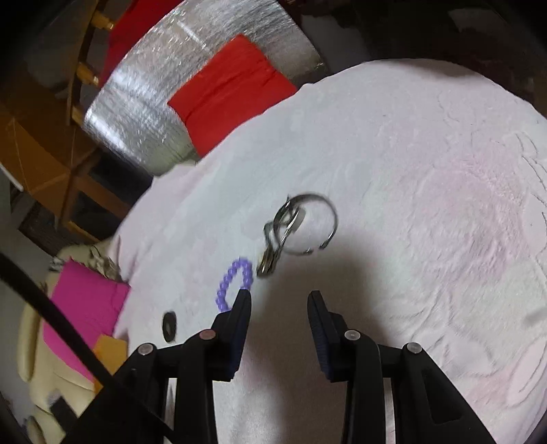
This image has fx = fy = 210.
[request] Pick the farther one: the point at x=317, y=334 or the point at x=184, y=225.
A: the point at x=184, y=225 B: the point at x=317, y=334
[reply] A: the point at x=184, y=225
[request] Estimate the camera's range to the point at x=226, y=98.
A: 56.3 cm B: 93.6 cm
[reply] A: 56.3 cm
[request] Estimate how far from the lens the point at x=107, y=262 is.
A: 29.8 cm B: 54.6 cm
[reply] B: 54.6 cm
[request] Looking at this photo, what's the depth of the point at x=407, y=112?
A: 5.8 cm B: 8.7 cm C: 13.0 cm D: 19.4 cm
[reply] D: 19.4 cm
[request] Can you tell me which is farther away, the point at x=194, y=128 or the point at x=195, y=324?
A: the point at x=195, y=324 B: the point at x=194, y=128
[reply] B: the point at x=194, y=128
